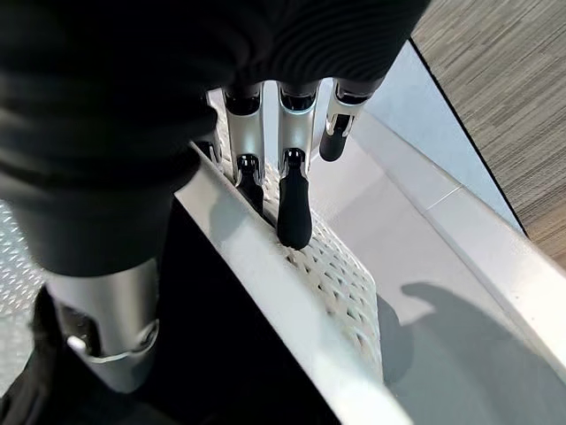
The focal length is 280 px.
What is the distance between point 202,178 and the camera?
0.100 m

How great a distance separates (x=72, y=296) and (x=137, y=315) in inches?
0.66

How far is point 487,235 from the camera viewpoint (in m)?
0.191

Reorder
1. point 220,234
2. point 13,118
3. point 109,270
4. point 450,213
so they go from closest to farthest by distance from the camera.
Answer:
point 13,118 < point 109,270 < point 220,234 < point 450,213

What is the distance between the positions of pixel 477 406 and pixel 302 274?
0.138m

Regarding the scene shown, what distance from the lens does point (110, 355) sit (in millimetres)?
82

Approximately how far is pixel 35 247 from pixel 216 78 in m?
0.056

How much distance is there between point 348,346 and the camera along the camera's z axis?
0.084 m

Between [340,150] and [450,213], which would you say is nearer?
[340,150]

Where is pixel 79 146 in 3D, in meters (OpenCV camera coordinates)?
(-0.034, -0.014, 0.051)

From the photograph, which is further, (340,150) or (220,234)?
(340,150)

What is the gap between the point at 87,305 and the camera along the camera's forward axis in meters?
0.071

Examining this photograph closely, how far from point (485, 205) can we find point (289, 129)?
0.166 metres

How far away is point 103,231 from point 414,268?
0.217m

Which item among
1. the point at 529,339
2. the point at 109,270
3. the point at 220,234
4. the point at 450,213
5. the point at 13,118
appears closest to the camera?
the point at 13,118

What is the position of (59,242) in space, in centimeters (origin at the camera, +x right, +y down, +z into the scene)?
(-4.6, 0.4, 6.2)

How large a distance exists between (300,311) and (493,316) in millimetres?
148

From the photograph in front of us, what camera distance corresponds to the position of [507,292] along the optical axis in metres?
0.166

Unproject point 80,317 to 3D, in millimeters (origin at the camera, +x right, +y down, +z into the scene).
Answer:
(-50, 24, 73)

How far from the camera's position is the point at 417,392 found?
17.2cm

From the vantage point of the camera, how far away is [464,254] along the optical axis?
19.5 centimetres

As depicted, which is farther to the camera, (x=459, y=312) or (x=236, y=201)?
(x=459, y=312)

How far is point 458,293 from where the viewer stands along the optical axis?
186 mm
